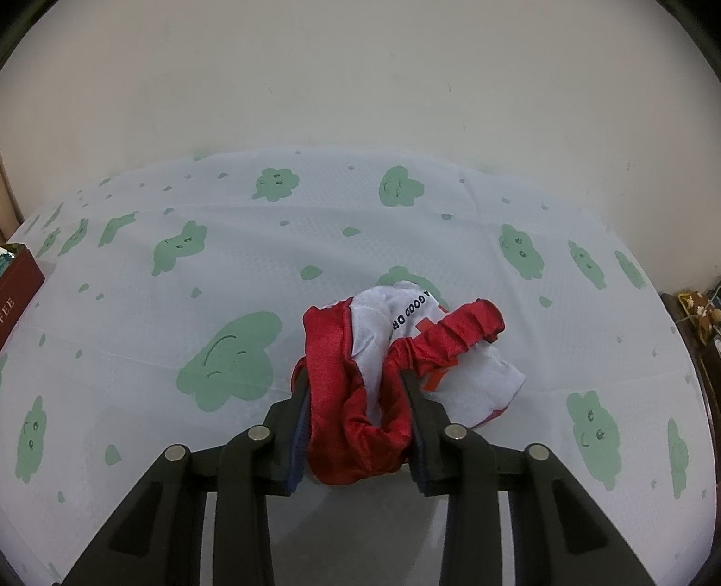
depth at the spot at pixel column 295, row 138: 30 cm
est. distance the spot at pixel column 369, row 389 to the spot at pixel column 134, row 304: 17 cm
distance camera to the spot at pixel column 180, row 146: 30 cm
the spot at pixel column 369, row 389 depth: 10 cm
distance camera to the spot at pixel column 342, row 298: 17 cm
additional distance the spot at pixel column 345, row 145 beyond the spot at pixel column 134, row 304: 16 cm
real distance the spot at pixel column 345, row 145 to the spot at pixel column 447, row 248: 19 cm
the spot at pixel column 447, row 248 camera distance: 20 cm
